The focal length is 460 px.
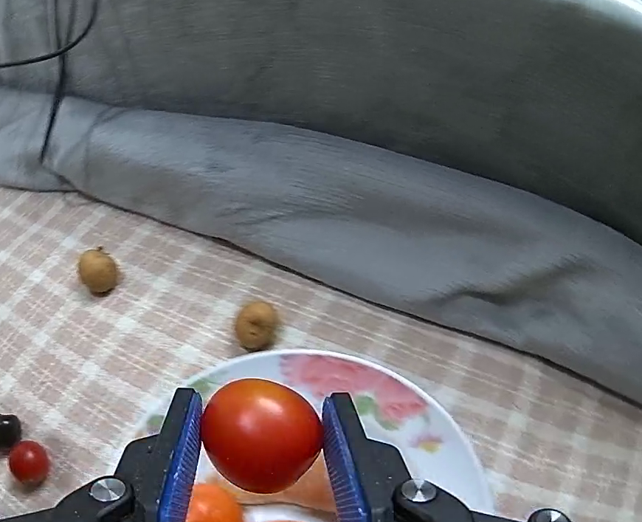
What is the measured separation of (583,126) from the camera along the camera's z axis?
0.675 ft

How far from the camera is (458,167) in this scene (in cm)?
26.2

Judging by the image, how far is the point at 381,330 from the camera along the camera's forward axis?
0.273m

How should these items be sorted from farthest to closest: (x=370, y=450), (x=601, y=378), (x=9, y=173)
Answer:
(x=9, y=173) → (x=601, y=378) → (x=370, y=450)

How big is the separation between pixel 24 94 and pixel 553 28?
1.436ft

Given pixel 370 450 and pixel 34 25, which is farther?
pixel 34 25

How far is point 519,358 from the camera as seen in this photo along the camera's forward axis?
0.260m

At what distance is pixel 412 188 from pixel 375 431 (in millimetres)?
135

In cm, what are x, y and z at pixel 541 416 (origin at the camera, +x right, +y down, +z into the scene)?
(13.3, 8.8, 23.5)

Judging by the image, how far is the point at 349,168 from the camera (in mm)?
267

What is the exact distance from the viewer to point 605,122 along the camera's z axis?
19.7 cm

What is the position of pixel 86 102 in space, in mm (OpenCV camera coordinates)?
(-191, -137, 329)

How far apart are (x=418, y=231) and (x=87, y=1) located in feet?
0.926

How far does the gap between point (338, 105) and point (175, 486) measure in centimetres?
23.7

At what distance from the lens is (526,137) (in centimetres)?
22.7

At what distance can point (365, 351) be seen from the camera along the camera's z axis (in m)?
0.264

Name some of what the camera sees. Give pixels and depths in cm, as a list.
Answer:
- grey folded blanket [401, 117]: 25.5 cm
- red tomato [263, 433]: 10.5 cm
- plate [438, 435]: 20.0 cm

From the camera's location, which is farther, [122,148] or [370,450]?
[122,148]
